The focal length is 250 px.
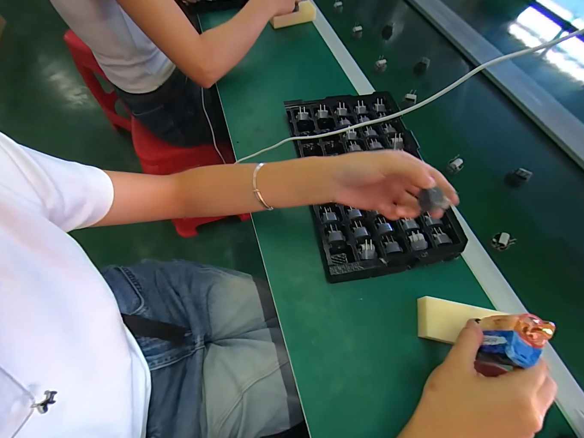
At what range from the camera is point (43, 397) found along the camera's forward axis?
184mm

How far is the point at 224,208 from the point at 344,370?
268 mm

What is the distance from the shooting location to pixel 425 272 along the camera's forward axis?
1.206 feet

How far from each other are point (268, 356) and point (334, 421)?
0.149 metres

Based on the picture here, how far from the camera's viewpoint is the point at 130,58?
21.77 inches

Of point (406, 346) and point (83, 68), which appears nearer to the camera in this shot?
point (406, 346)

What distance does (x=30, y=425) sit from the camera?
17.5 centimetres

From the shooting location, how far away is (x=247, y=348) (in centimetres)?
42.1

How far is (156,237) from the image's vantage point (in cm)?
113.4

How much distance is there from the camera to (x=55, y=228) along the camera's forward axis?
0.680 ft

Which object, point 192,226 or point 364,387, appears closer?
point 364,387

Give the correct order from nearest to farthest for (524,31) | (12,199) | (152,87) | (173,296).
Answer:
(12,199)
(173,296)
(152,87)
(524,31)

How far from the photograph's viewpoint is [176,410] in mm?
370

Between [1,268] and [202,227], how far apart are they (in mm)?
998

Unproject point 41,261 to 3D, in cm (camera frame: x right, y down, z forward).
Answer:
(-20.3, 3.4, 20.0)

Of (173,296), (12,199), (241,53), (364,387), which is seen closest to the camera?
(12,199)

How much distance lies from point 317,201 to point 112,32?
569 millimetres

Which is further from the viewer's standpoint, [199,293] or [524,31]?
[524,31]

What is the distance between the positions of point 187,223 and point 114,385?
0.955 metres

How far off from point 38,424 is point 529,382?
403mm

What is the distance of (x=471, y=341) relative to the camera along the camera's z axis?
26.7 cm

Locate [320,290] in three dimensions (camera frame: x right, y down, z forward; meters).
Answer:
(0.041, 0.103, 0.355)

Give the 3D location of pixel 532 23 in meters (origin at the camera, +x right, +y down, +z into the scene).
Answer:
(1.228, -0.996, 1.254)
